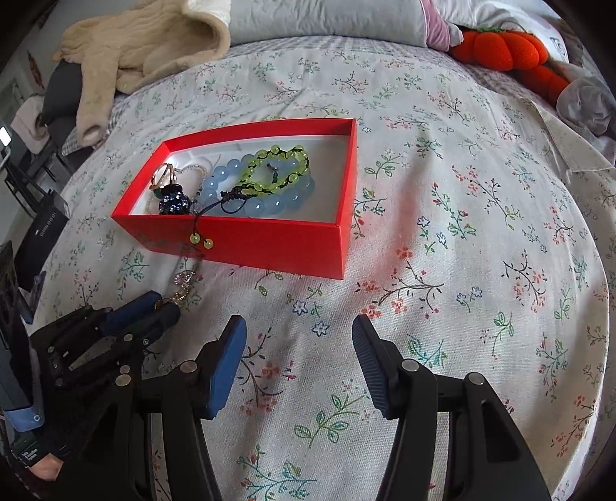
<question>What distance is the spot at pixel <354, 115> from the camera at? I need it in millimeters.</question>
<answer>I'd estimate 233 millimeters.</answer>
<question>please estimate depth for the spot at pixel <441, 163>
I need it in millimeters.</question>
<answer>Roughly 184 millimeters.</answer>
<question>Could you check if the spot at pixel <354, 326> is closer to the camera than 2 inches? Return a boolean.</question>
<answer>false</answer>
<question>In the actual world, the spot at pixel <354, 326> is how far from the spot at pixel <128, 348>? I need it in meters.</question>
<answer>Looks like 0.136 meters.</answer>
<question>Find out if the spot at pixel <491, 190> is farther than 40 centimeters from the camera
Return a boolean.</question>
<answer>false</answer>
